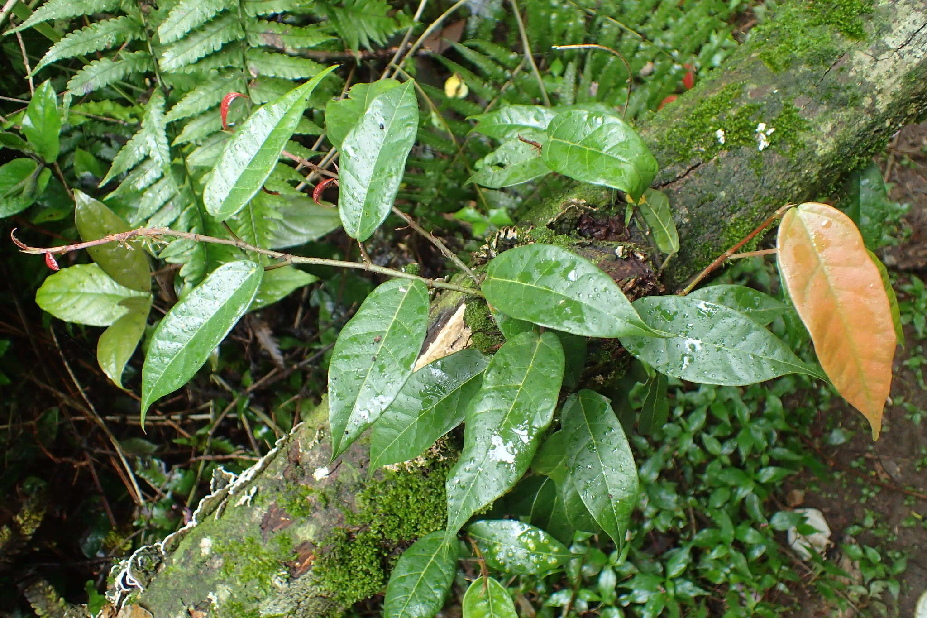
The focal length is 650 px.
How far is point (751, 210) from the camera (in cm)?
52.0
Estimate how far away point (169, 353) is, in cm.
40.6
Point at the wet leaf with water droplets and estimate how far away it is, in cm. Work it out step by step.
Position in the image: (840, 304)
Endpoints: (803, 204), (877, 435)
Apparent span = sqrt((877 - 803)^2 + (435 - 204)^2) = 243 px
Physical span ≈ 13.9 cm
Distance from the camera = focal length * physical span / apparent span = 650 * 13.9 / 243 = 37.2 cm
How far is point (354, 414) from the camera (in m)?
0.377
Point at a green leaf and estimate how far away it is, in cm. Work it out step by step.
Position in the image: (505, 423)
Endpoints: (451, 534), (548, 332)
Apparent span = sqrt((548 - 451)^2 + (534 - 332)^2) = 224 px
Physical span ≈ 13.1 cm
Distance from the camera = focal length * physical span / apparent span = 650 * 13.1 / 224 = 38.0 cm
